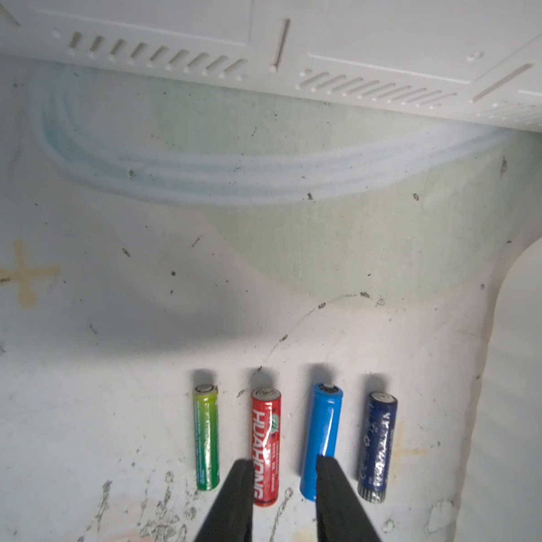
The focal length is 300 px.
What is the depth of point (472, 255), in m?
0.148
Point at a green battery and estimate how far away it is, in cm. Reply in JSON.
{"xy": [205, 394], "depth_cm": 12.9}
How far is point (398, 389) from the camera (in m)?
0.152
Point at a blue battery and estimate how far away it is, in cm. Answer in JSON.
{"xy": [325, 392], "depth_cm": 13.6}
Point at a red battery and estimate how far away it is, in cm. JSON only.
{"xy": [265, 396], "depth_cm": 13.2}
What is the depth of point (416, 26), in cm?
8.2
